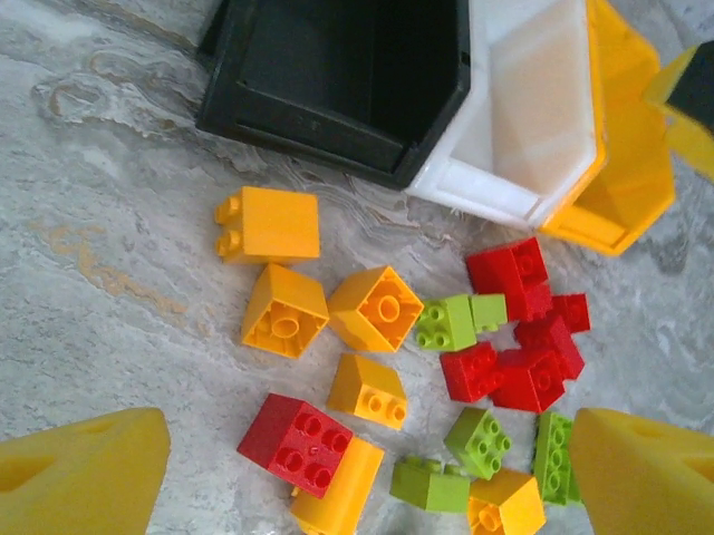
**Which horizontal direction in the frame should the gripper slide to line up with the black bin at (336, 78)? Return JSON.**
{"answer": "left"}

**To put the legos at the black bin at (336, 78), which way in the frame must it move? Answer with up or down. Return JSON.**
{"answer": "up"}

